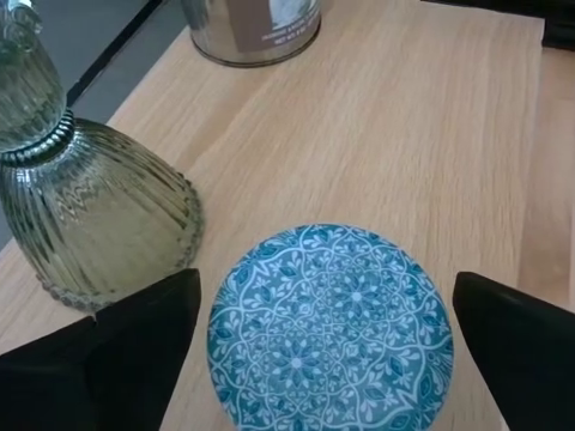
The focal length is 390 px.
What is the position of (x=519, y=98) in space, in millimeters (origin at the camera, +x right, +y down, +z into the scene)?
(112, -56, 186)

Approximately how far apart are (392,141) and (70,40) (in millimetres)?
2170

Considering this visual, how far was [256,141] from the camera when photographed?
18.2cm

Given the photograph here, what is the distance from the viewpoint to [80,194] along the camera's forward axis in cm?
11.8

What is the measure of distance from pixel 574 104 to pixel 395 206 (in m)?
0.34

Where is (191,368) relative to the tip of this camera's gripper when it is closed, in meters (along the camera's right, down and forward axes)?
(-0.044, 0.032, 0.022)

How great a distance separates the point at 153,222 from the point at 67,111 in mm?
45

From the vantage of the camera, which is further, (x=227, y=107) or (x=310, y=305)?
(x=227, y=107)

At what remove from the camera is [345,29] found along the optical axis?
221mm

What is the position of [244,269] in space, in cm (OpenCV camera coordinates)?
(-1.2, 1.5, 10.5)

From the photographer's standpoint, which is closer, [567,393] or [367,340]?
[567,393]

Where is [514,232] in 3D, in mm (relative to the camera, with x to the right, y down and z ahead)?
(88, 7, 149)

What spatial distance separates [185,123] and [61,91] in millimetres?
90

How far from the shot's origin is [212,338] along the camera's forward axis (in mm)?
97

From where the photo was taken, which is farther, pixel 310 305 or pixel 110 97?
pixel 110 97

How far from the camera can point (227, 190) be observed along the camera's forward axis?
0.17 meters

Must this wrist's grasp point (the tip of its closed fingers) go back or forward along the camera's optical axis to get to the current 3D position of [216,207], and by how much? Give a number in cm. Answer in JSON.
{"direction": "forward", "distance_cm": 5.5}

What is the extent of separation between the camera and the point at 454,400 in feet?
0.40

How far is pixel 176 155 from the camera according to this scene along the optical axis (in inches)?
7.11

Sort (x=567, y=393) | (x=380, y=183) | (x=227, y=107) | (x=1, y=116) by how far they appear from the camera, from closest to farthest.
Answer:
(x=567, y=393) → (x=1, y=116) → (x=380, y=183) → (x=227, y=107)

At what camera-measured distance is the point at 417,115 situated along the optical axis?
18.4cm

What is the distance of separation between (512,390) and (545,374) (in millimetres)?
12

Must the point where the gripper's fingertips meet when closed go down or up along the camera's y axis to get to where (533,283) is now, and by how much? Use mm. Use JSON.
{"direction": "down", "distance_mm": 30}

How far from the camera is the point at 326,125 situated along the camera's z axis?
7.27 inches

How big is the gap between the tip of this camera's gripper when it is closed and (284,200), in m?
0.06

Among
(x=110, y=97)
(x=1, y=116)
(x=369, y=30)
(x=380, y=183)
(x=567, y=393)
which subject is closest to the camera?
(x=567, y=393)

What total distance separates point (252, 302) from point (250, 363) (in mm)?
15
